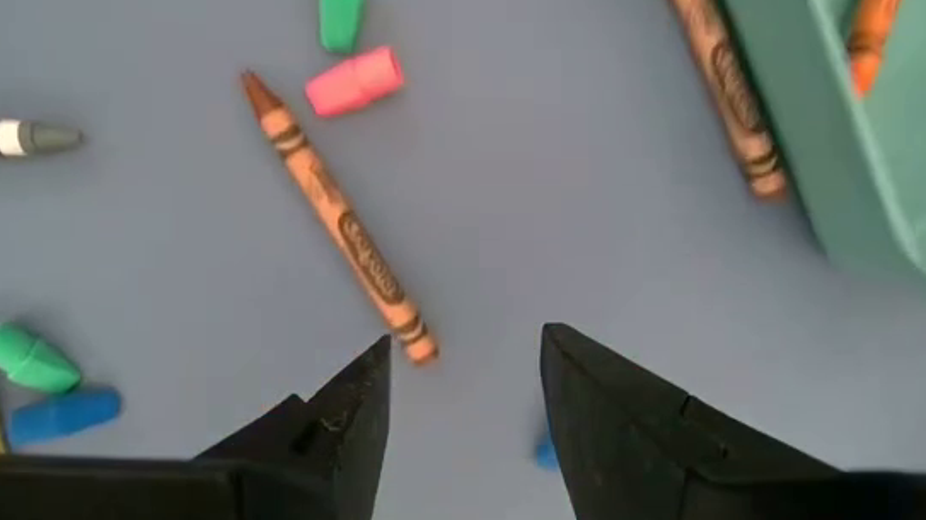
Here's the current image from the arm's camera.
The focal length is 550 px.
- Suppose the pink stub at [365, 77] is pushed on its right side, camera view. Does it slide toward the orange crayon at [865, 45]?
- No.
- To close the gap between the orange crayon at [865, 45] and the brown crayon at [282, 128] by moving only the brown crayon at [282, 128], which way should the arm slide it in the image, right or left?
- Right.
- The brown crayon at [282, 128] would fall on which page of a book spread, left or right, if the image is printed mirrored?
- Right.
